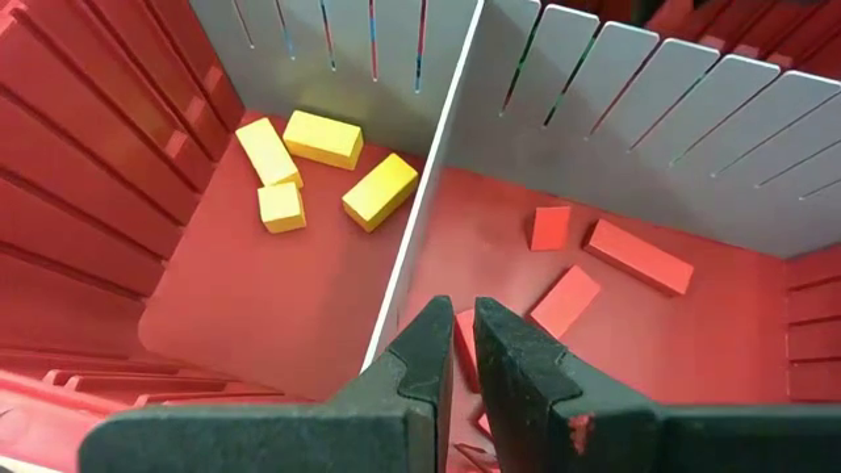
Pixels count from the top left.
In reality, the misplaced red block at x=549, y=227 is 3 centimetres wide.
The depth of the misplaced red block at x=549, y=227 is 37 centimetres.
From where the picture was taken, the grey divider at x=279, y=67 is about 33 centimetres away.
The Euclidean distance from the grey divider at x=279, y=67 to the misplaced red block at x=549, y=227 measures 26 centimetres.
